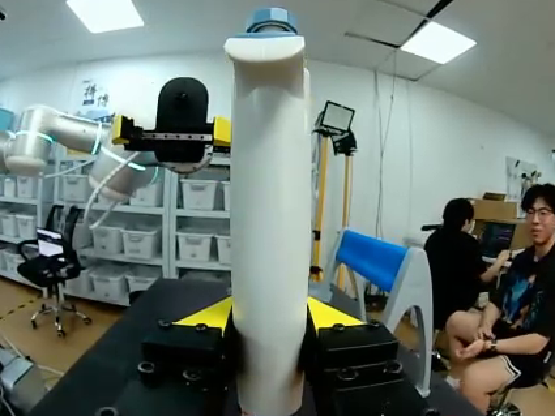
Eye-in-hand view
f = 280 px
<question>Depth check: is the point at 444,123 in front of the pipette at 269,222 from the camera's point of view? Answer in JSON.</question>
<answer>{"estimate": false}</answer>
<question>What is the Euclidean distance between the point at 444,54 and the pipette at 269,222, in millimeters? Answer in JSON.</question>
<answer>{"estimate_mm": 3031}</answer>
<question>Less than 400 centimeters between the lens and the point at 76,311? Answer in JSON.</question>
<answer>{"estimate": true}</answer>
